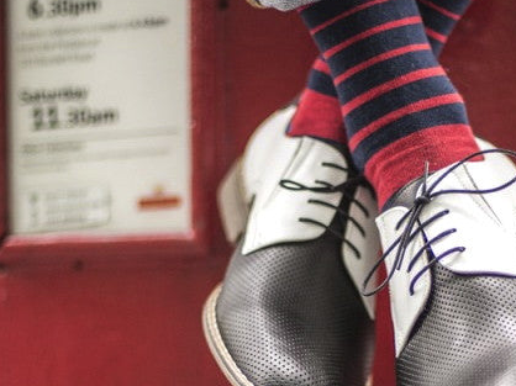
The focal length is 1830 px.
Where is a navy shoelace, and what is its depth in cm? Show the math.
Position in the image: (421, 226)
Opposite edges: (366, 294), (503, 149)
Size in pixels = √((503 − 366)² + (294 − 149)²) = 199 px
Physical size ≈ 11.8 cm
Distance from the camera = focal length × physical size / size in pixels = 1830 × 11.8 / 199 = 108.5 cm
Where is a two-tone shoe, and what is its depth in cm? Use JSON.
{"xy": [295, 283], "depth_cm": 113.8}
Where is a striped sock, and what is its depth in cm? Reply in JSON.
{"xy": [389, 83], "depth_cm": 109.0}
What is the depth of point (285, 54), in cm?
129.7
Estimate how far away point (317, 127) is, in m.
1.190
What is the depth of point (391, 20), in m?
1.087
